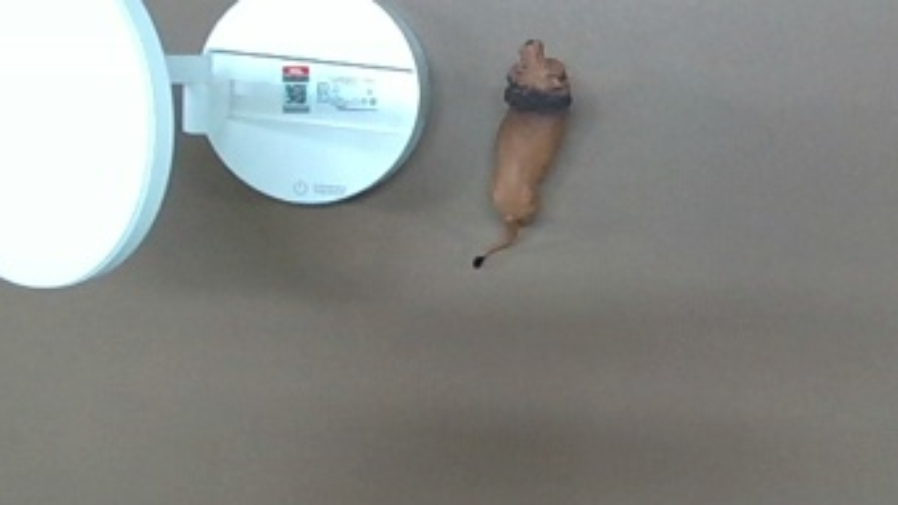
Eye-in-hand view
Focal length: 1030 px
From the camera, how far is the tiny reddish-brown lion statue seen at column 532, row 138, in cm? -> 50.7 cm
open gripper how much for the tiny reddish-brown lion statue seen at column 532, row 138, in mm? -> 32 mm
